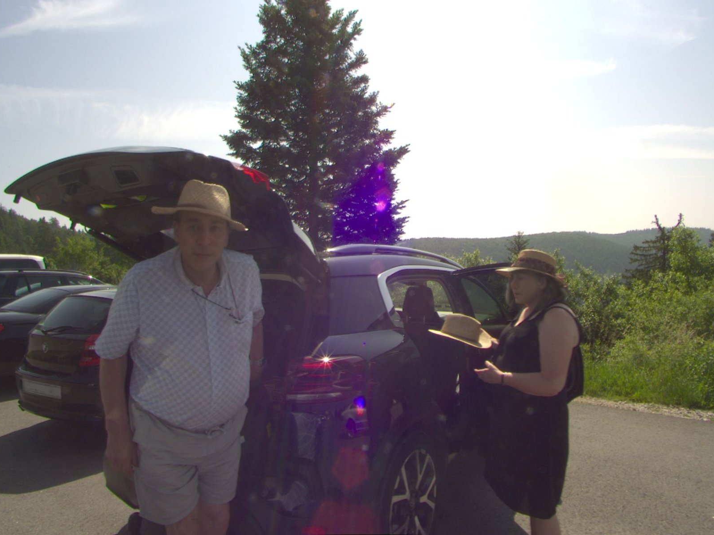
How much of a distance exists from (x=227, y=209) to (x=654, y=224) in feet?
202

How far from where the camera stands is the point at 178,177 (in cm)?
134

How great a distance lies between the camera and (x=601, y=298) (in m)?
18.3

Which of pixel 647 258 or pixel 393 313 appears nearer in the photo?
pixel 393 313

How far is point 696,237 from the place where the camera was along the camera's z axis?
13604mm

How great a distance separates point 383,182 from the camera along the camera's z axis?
13035mm

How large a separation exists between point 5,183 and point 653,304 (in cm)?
1458

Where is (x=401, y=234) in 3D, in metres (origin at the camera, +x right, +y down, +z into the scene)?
(1.46, -1.03, 14.37)

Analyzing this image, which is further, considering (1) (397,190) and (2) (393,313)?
(1) (397,190)

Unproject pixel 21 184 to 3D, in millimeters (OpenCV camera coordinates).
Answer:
(-1432, -340, 1911)

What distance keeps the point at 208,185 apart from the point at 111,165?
1.51 ft

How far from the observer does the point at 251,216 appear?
1747 millimetres

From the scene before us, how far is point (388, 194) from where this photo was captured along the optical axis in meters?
12.8

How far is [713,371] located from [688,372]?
0.47m

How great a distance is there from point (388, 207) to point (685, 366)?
8036mm

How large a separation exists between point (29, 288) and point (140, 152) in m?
9.19

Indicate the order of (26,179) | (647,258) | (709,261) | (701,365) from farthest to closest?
(647,258) → (709,261) → (701,365) → (26,179)

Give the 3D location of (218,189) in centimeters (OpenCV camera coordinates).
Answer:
(-44, -24, 143)

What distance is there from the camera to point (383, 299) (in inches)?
94.1

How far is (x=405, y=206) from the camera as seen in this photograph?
13435 mm

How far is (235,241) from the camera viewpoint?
5.57 feet

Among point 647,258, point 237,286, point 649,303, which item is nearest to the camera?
point 237,286

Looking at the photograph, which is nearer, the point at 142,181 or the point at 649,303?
the point at 142,181
